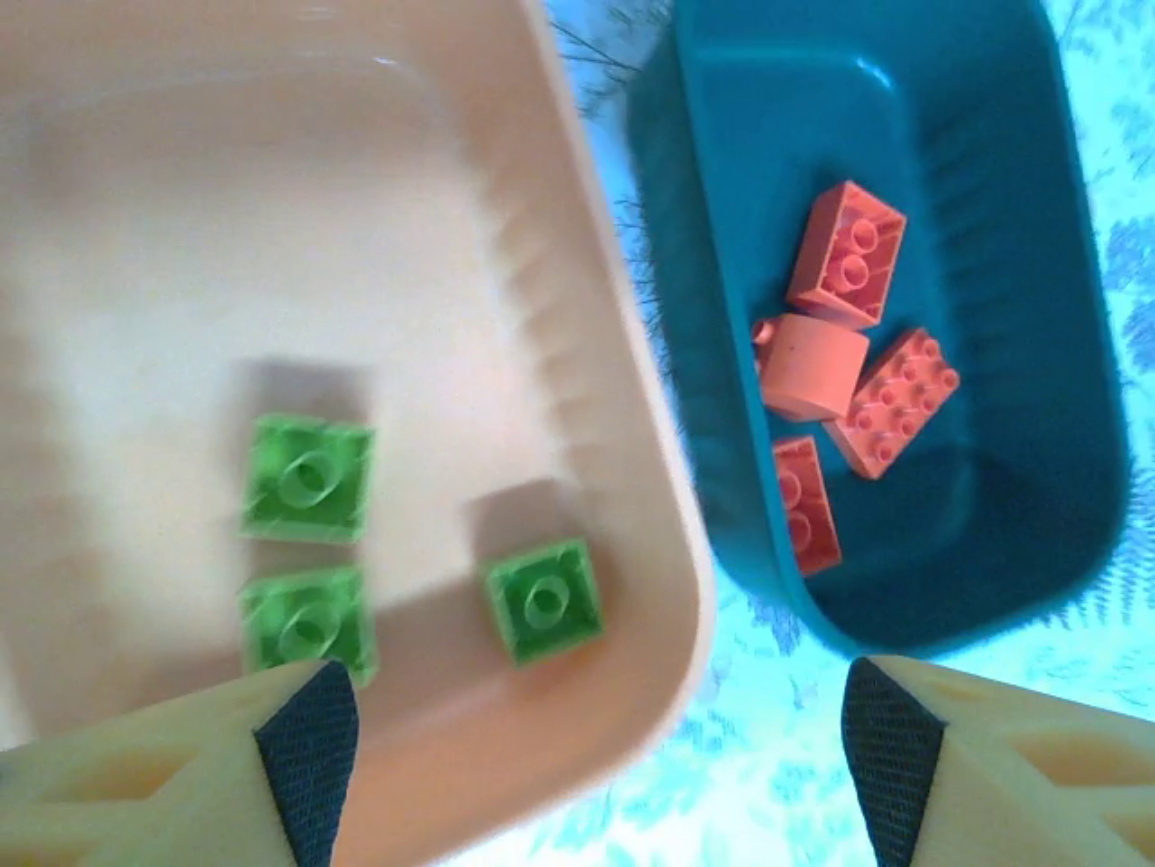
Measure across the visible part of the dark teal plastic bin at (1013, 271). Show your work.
True span ≈ 16.5 cm
Edges: (667, 353), (1098, 275)
Span in pixels = sqrt((1098 - 667)^2 + (353 - 275)^2) = 438 px
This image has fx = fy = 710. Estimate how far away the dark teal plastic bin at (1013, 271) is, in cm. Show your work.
Distance = focal length * true span / span in pixels = 710 * 16.5 / 438 = 26.7 cm
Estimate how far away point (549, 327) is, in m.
0.224
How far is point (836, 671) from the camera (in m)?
0.288
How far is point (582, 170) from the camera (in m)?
0.187
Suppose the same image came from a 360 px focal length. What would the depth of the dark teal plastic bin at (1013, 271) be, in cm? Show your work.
Distance = focal length * true span / span in pixels = 360 * 16.5 / 438 = 13.6 cm
